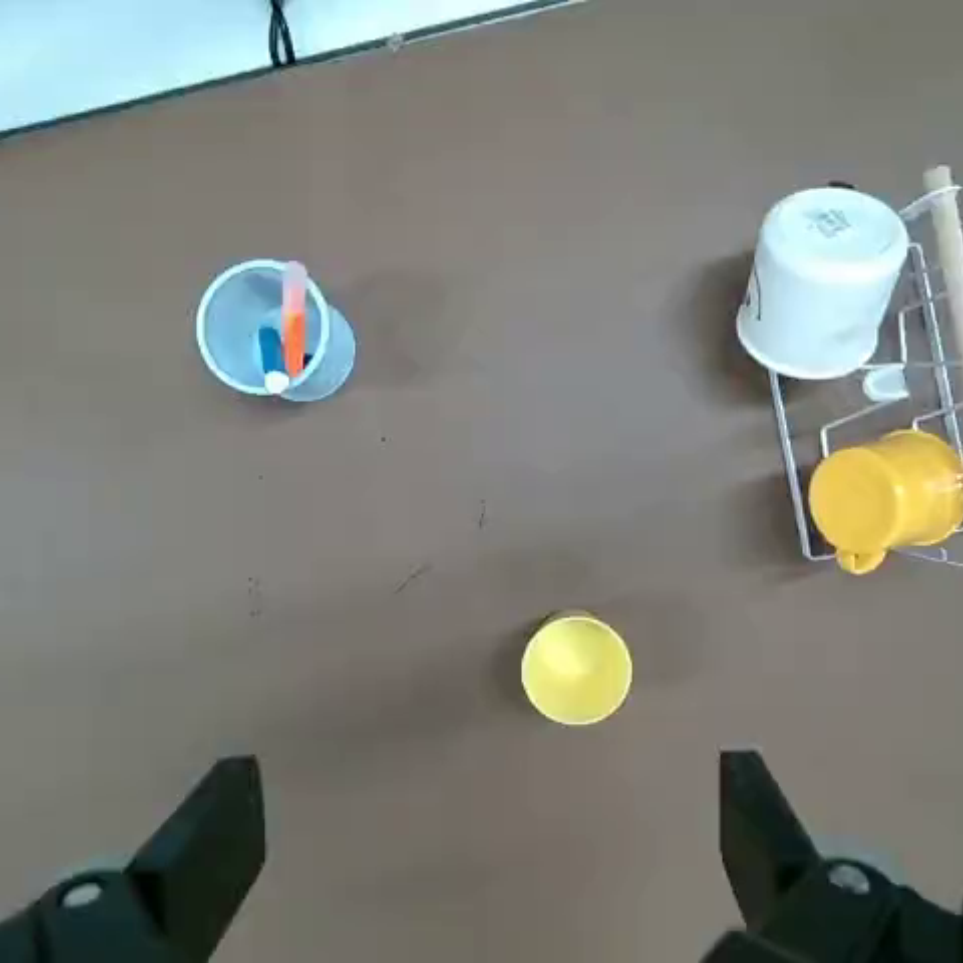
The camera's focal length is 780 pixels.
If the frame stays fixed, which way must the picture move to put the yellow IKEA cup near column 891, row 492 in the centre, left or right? left
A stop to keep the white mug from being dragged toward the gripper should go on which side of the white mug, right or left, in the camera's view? left
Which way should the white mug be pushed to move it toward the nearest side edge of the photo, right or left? right
